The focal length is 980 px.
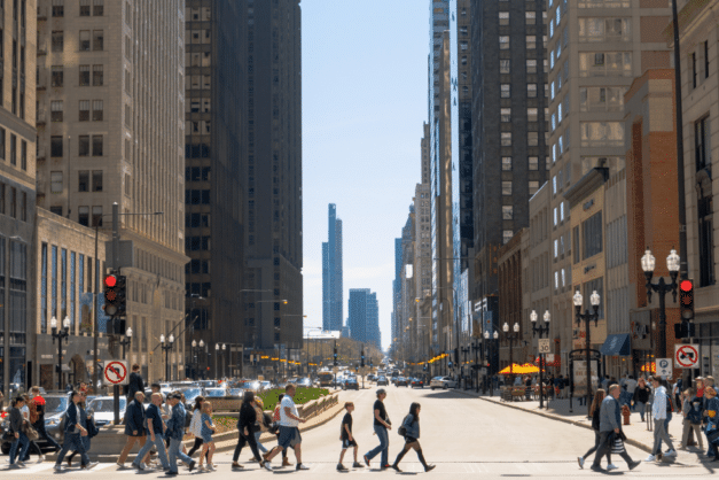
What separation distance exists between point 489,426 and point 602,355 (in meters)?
30.3

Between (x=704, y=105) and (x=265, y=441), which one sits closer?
(x=265, y=441)

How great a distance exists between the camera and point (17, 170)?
73.7m

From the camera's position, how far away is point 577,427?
3988 cm

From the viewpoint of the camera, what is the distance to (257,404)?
2558 centimetres

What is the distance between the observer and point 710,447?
23922 mm

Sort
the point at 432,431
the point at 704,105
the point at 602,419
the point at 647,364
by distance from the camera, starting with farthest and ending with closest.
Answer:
the point at 647,364, the point at 704,105, the point at 432,431, the point at 602,419

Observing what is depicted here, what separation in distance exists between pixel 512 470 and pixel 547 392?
44.8 meters

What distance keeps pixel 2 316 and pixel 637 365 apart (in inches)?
1746

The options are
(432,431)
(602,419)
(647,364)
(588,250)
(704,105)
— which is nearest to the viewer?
(602,419)

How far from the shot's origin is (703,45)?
4780 centimetres

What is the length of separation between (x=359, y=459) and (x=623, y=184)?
4261 cm

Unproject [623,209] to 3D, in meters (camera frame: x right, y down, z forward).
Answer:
(17.50, -2.02, 65.11)

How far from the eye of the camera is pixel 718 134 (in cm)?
4448

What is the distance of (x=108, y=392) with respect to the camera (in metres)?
68.2

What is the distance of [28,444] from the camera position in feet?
84.1

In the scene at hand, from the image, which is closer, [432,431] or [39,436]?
[39,436]

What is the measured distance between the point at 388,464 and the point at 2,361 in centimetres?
5379

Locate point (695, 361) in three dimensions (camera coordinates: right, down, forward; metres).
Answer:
(8.89, 3.20, 25.89)

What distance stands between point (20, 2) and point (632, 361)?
2041 inches

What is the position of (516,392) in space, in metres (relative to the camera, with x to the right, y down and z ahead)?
(11.34, 10.97, 70.73)

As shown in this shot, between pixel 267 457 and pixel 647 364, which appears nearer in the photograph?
pixel 267 457

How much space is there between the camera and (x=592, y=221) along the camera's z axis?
75.7m
